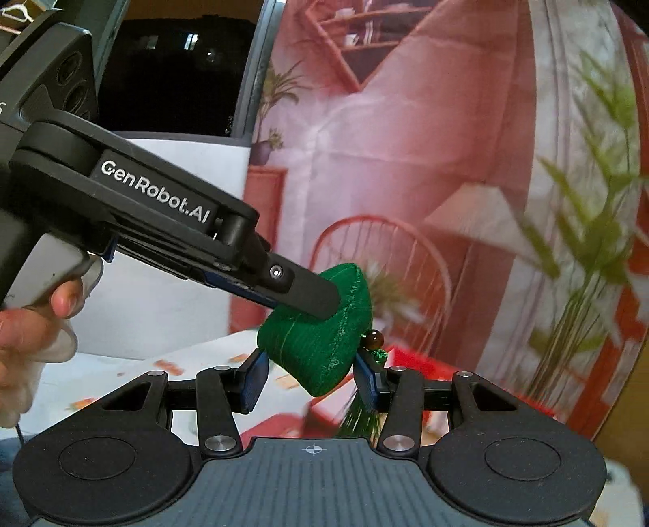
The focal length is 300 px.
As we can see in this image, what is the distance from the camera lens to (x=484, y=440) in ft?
0.17

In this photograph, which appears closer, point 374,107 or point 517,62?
point 517,62

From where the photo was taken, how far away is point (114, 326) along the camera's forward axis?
1.02 metres

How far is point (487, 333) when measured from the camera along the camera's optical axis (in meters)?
0.60

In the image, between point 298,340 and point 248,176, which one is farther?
point 248,176

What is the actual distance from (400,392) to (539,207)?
0.65 m

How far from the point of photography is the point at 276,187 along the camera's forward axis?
913 millimetres

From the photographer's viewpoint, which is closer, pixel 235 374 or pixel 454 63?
pixel 235 374

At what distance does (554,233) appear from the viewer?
0.48 m

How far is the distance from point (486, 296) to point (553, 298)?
6.37 inches

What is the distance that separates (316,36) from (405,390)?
1088 mm

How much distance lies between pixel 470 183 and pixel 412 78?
0.32 meters

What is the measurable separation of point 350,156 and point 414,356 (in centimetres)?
54.4

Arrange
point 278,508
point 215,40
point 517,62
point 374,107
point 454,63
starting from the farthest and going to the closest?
point 215,40 > point 374,107 > point 454,63 > point 517,62 > point 278,508

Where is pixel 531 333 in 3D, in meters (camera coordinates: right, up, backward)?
(0.481, -0.111, -0.535)

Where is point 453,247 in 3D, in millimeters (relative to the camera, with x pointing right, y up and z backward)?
(316, 79, -629)

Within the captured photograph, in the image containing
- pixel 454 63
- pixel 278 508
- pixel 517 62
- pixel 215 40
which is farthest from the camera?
pixel 215 40

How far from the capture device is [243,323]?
1.09m

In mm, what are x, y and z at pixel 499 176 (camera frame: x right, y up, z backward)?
(406, 233, -541)

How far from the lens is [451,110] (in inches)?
22.71

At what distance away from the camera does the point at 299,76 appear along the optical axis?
2.676 feet

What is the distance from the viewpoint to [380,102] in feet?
2.23

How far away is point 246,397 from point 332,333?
0.04 meters
